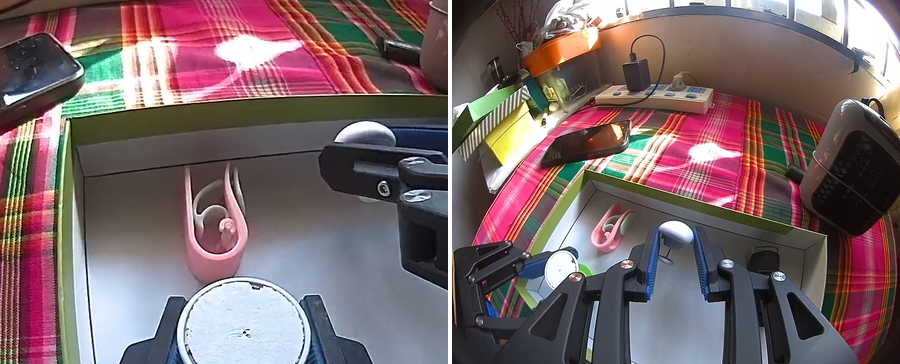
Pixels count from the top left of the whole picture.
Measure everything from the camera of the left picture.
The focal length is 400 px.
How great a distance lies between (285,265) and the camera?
0.153 meters

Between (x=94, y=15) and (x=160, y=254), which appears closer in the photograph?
(x=160, y=254)

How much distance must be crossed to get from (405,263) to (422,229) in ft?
0.040

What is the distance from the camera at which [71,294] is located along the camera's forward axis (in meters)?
0.111

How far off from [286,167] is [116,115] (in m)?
0.081

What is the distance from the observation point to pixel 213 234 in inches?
5.73

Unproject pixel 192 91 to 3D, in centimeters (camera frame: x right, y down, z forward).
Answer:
(-1.8, -5.1, 22.2)

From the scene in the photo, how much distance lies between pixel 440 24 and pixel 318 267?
189mm

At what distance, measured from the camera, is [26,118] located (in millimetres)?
197

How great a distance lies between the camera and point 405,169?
103mm

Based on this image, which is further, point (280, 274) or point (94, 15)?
point (94, 15)

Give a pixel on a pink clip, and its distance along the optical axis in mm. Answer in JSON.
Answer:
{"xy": [215, 225], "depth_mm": 148}

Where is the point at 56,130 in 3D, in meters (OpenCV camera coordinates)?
(-0.087, -0.027, 0.194)

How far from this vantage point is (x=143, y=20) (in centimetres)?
27.9

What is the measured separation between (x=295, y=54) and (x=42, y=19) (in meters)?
0.199

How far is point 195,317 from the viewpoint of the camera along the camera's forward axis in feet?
0.330

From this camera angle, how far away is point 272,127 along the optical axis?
0.177m

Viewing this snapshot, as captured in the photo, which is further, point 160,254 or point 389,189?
point 160,254
